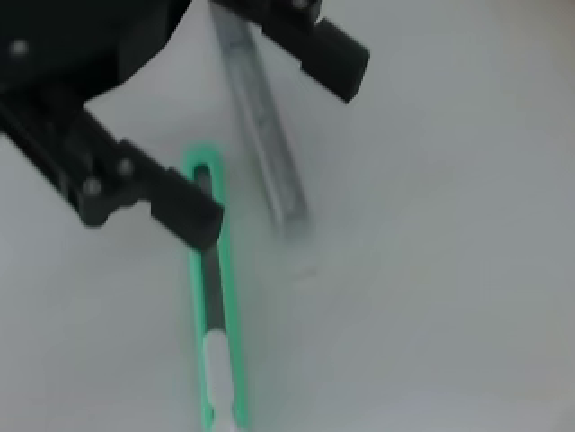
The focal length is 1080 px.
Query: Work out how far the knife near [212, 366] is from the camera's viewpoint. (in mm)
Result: 368
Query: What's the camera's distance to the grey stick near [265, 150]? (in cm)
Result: 40.5
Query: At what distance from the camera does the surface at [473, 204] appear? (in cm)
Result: 40.1
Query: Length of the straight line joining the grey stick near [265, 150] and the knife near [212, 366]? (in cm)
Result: 8.5
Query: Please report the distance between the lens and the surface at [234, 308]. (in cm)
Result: 38.5
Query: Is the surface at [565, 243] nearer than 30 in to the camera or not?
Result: Yes.
